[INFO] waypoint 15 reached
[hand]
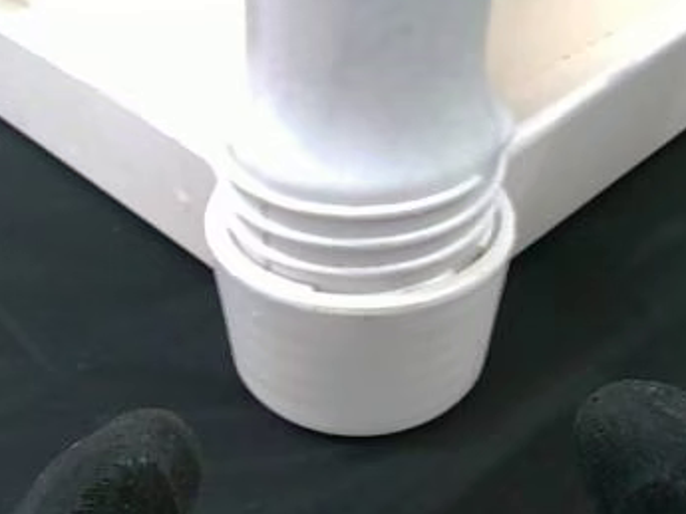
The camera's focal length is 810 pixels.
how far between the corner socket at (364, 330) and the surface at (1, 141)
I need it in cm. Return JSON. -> {"answer_cm": 16.2}
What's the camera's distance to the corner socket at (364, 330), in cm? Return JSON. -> {"answer_cm": 14.3}
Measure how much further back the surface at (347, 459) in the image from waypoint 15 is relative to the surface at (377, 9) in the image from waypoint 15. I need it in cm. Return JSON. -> {"answer_cm": 4.2}
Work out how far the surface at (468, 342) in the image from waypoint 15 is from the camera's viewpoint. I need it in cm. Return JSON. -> {"answer_cm": 15.6}
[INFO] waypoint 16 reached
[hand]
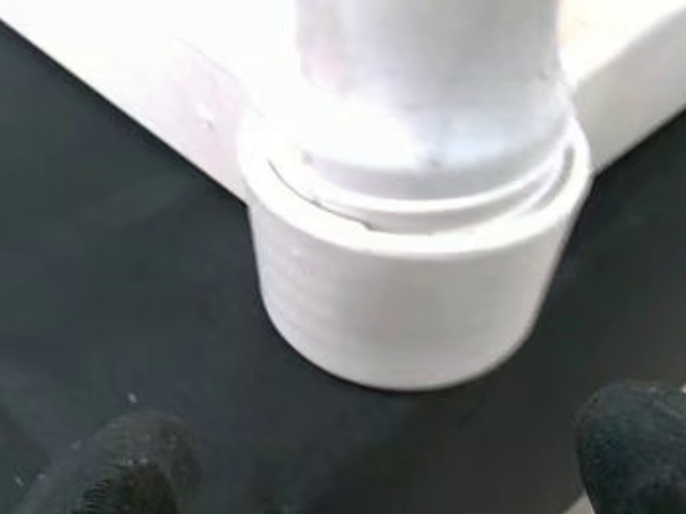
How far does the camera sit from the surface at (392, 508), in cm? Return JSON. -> {"answer_cm": 15.1}
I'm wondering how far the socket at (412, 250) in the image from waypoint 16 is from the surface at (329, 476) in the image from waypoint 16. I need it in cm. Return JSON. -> {"answer_cm": 4.6}
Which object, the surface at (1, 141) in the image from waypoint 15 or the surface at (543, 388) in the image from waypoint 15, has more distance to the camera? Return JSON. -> {"answer": "surface at (1, 141) in the image from waypoint 15"}
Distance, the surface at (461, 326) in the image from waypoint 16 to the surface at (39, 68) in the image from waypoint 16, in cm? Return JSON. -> {"answer_cm": 14.9}
